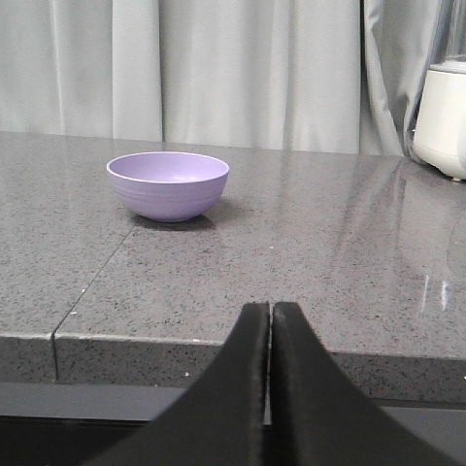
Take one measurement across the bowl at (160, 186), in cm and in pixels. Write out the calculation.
Real size ~ 11.5 cm
Edges: (113, 186), (223, 186)
Apparent size = 223 - 113 = 110 px
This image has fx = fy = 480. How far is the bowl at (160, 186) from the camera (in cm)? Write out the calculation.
Distance from the camera = focal length * real size / apparent size = 480 * 11.5 / 110 = 50.2 cm
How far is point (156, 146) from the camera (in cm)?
88.7
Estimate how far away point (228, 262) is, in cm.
45.3
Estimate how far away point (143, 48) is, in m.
0.861
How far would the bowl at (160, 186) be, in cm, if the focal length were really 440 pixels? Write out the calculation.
Distance from the camera = focal length * real size / apparent size = 440 * 11.5 / 110 = 46.0 cm
